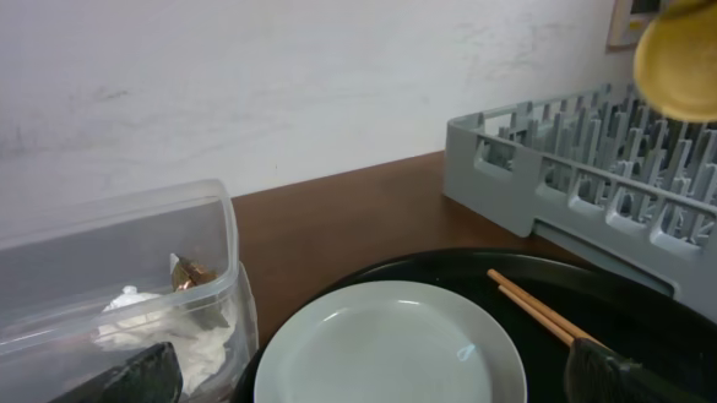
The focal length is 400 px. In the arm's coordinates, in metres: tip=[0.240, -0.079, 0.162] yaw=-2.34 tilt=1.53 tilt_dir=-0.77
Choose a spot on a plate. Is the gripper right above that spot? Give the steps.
Plate: pixel (390, 365)
Going straight down, the gripper lands: below the image
Gap right in the image ≈ 0.002 m
Gap up in the image ≈ 0.149 m
Image right, in the arm's axes = (cos(yaw), sin(yaw)) = (cos(-2.34), sin(-2.34)) = (-0.696, -0.718)
Image up, in the arm's axes = (-sin(yaw), cos(yaw)) = (0.718, -0.696)
Move = gap right * image right + gap up * image up = 0.002 * (-0.696, -0.718) + 0.149 * (0.718, -0.696) = (0.106, -0.105) m
New position = tip + move = (0.240, -0.079) + (0.106, -0.105) = (0.346, -0.184) m
Distance to move = sqrt(0.106^2 + (-0.105)^2) = 0.149 m
Lined up (within 0.02 m)? 0.149 >= 0.02, so no
